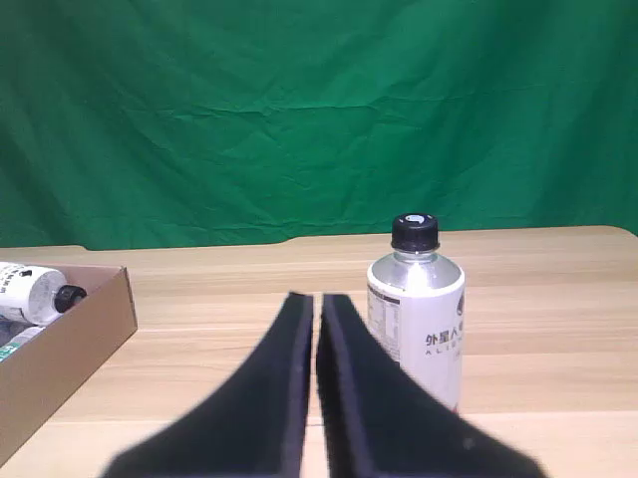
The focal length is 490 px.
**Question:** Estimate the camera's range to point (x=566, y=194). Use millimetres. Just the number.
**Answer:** 1000

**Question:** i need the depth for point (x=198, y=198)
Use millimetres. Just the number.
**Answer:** 1095

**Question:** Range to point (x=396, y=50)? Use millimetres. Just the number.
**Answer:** 949

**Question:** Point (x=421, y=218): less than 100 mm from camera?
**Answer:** No.

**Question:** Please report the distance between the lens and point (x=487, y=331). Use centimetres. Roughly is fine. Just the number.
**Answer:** 53

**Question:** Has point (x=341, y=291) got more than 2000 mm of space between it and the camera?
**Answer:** No.

